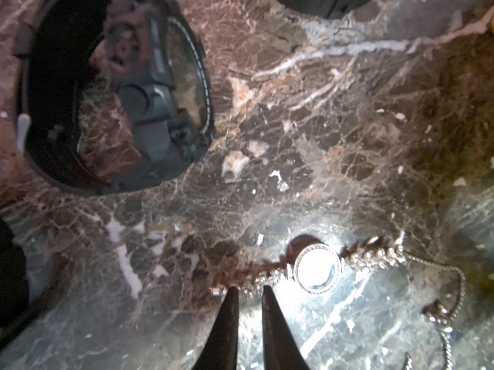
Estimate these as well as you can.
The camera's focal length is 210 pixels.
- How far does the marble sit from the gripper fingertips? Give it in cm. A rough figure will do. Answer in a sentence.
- The Euclidean distance from the gripper fingertips to the marble is 11 cm.
